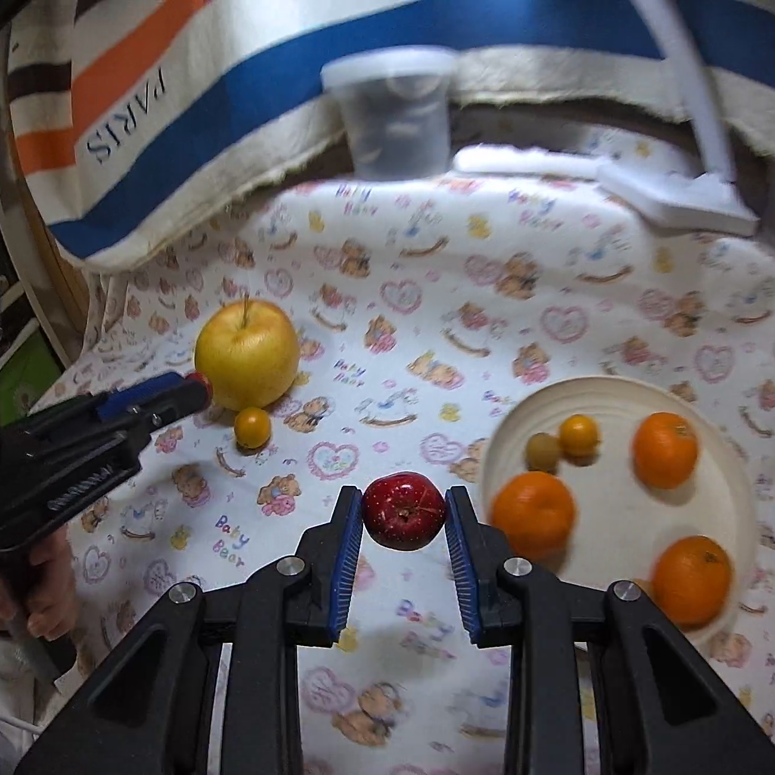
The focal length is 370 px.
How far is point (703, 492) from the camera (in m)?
0.183
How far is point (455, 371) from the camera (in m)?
0.297
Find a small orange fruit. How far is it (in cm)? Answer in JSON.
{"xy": [251, 427], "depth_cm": 24.7}
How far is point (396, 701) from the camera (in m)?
0.135
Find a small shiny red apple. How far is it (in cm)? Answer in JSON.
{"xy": [404, 511], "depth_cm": 11.2}
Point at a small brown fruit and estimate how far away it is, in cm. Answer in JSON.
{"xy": [541, 450], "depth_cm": 21.0}
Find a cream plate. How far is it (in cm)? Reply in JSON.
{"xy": [612, 517], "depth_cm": 18.8}
